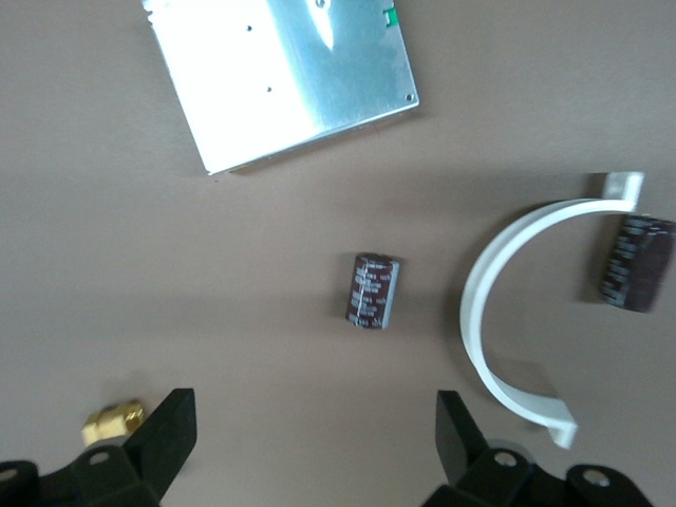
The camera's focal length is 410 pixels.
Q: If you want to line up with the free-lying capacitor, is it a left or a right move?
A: right
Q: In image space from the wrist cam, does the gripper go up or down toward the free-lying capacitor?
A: up
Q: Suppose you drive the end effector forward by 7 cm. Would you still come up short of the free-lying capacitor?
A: Yes.
